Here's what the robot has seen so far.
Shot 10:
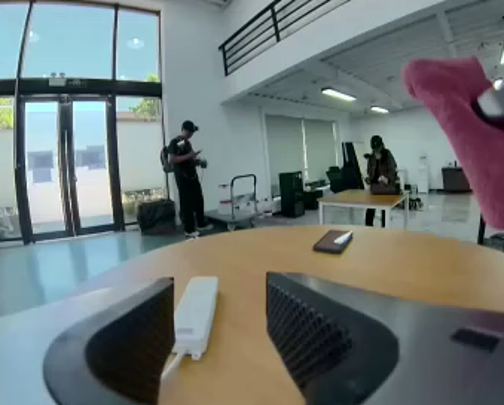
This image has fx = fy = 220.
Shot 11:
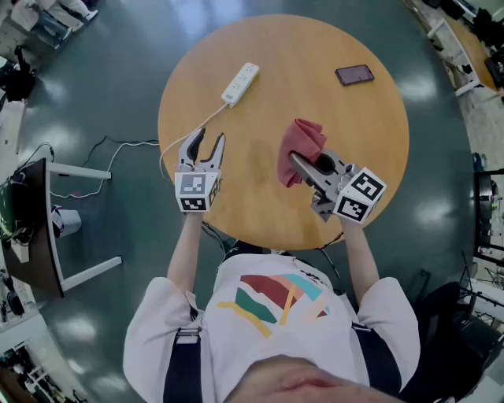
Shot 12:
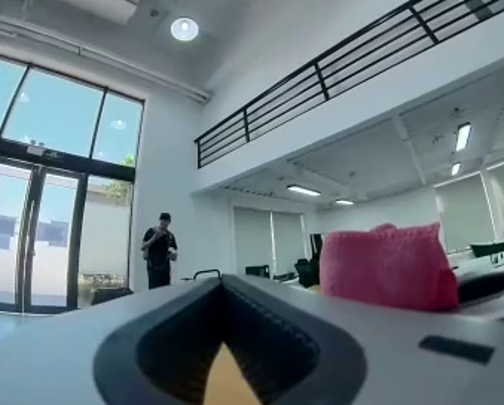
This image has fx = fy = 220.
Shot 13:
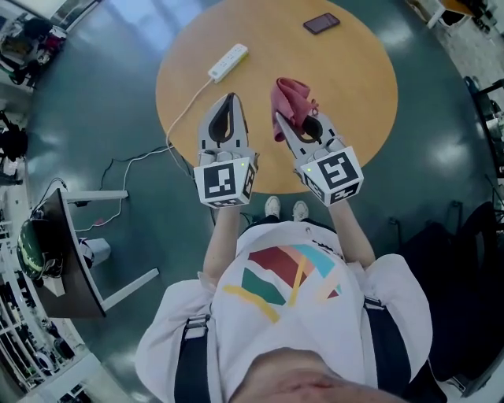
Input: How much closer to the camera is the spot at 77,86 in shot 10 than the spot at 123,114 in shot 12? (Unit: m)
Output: 1.18
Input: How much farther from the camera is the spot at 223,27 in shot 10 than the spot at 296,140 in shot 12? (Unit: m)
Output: 0.87
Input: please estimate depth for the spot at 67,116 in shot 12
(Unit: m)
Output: 3.07
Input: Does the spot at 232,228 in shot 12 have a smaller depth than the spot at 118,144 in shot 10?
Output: no
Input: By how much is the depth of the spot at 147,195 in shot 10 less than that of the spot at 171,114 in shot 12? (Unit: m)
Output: 0.70
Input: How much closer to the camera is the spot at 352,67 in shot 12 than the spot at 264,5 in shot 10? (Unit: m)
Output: 0.42
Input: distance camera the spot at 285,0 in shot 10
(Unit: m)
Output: 2.75
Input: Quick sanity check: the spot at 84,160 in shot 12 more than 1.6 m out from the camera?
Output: yes
